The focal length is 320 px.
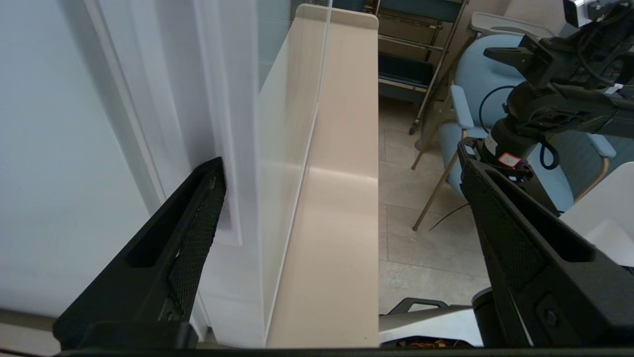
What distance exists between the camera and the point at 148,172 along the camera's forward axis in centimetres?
13.3

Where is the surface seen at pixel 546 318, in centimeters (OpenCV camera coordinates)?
(6.1, 3.6, 8.4)

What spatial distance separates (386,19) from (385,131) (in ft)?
2.306

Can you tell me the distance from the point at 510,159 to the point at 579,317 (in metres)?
0.655

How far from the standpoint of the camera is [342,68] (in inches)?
27.01

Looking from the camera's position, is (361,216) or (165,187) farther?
(361,216)

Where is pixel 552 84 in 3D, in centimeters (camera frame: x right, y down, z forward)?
(39.7, -16.3, 53.8)

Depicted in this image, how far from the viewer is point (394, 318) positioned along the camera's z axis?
1057mm

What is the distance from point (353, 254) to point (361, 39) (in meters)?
0.634

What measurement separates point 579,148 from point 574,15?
1044 mm

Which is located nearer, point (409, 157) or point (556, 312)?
point (556, 312)

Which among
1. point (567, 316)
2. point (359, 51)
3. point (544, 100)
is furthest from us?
point (359, 51)

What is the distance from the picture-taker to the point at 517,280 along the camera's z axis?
3.82 inches

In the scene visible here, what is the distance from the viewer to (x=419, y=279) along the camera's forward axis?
146.6 cm

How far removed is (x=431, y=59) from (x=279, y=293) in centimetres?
220.8

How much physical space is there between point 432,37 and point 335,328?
2169mm

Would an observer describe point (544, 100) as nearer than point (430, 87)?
Yes

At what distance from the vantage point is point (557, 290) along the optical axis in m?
0.081

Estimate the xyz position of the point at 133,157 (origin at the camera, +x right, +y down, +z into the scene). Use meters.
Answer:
(-0.073, -0.009, 0.127)

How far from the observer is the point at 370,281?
0.336m

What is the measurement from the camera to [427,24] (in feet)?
6.438

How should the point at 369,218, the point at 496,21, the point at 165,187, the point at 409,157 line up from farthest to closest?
the point at 409,157, the point at 496,21, the point at 369,218, the point at 165,187

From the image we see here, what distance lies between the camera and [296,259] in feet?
1.125
